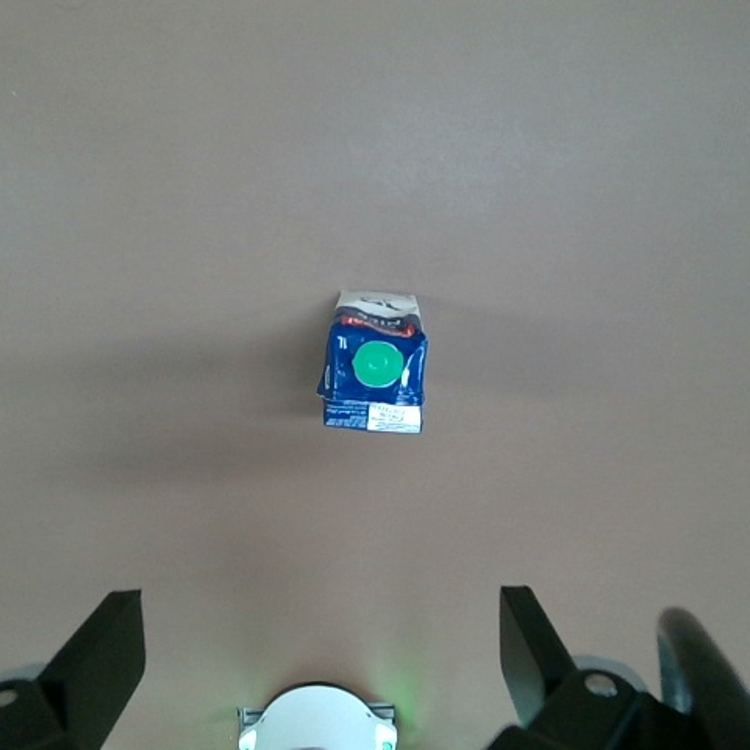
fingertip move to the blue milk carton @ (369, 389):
Right 0.019 m, up 0.021 m and forward 0.263 m.
